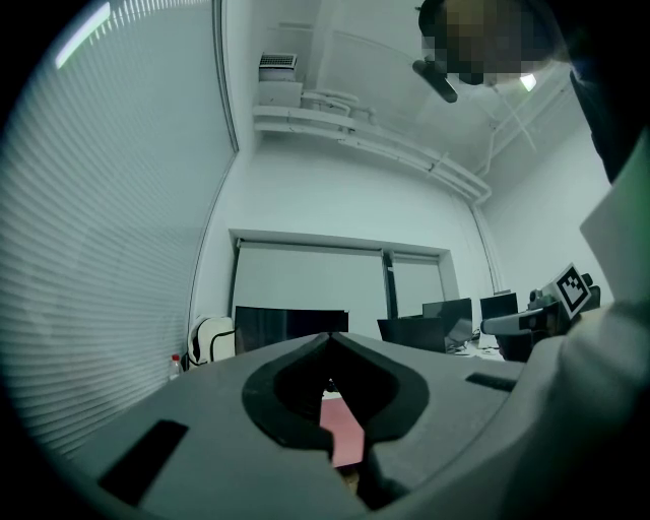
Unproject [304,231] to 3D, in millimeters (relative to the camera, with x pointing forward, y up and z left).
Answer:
(1171, 222, 160)

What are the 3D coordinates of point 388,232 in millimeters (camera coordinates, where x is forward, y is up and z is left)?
(1349, 256, -588)

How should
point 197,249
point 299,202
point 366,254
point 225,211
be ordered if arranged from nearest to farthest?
point 197,249 → point 225,211 → point 299,202 → point 366,254

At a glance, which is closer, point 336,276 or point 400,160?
point 336,276

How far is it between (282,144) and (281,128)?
31.5 centimetres

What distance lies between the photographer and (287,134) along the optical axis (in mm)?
1567

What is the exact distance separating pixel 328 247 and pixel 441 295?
1.430 metres

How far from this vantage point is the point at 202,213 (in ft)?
2.359

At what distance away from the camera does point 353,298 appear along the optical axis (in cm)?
124.1

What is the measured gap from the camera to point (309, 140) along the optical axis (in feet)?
5.210

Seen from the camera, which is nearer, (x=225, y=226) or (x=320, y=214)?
(x=225, y=226)

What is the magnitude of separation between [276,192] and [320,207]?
0.407 m

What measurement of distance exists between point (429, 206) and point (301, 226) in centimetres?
161.0

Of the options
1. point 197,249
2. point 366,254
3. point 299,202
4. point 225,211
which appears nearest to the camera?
point 197,249

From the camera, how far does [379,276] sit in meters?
1.346

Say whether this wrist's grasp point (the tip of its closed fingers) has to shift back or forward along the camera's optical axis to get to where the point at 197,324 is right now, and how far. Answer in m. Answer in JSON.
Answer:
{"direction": "forward", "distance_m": 0.451}

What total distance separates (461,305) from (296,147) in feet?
7.375

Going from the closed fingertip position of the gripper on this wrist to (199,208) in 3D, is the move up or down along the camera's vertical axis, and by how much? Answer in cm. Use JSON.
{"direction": "up", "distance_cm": 33.3}

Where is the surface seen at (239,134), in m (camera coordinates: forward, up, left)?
(0.881, 0.947, 0.646)

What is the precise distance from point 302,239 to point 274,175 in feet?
2.283

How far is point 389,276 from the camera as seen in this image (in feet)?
4.689

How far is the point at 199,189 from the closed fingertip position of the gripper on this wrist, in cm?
97.0

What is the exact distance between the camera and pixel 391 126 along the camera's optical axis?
1577 mm

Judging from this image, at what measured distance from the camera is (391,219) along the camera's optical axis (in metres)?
1.409

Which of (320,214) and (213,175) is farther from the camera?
(320,214)

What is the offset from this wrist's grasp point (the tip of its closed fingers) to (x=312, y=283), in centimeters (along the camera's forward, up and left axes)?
(109.9, -14.0, 10.8)

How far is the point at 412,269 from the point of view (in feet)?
4.984
